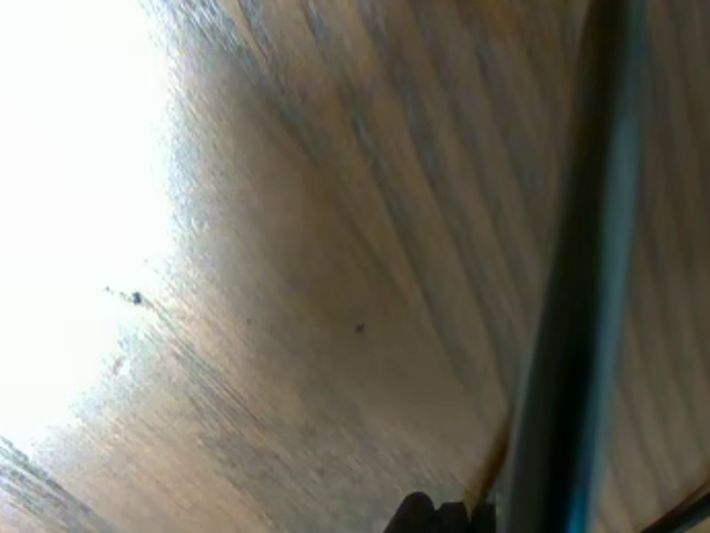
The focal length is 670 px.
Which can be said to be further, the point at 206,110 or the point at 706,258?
the point at 706,258

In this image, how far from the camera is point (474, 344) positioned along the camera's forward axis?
0.122m

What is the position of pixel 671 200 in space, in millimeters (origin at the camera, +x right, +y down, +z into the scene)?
(57, -12, 114)

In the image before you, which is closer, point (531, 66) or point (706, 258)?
point (531, 66)

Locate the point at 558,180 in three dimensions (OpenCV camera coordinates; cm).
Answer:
(3.4, -1.5, 10.9)

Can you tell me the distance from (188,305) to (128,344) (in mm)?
12

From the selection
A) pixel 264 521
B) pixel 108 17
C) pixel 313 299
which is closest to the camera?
pixel 108 17

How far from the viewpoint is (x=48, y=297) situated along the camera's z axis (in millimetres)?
107

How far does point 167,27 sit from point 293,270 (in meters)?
0.039

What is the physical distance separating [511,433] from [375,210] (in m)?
0.057

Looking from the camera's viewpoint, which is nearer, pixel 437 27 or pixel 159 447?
pixel 437 27

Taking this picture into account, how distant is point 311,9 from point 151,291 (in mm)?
49

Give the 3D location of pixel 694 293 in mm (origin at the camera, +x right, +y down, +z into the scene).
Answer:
(68, 5, 125)

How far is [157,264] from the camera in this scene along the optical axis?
107 millimetres

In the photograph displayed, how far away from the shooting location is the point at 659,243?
0.118m

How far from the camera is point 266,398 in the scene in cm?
12.1

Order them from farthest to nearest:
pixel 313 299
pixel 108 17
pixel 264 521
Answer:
pixel 264 521
pixel 313 299
pixel 108 17

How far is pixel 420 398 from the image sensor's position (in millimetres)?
127

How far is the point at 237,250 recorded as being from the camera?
0.108 metres

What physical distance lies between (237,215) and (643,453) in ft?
0.343

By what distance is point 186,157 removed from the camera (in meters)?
0.100

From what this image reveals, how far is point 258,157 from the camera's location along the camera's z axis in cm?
10.2
